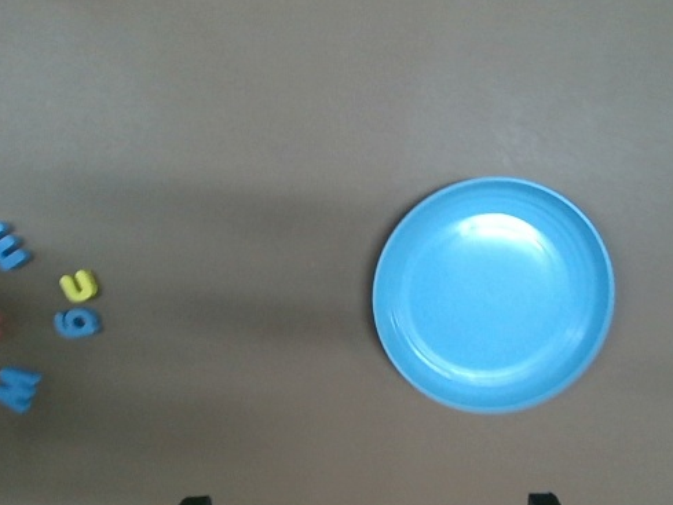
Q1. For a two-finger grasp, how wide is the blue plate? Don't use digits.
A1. twenty centimetres

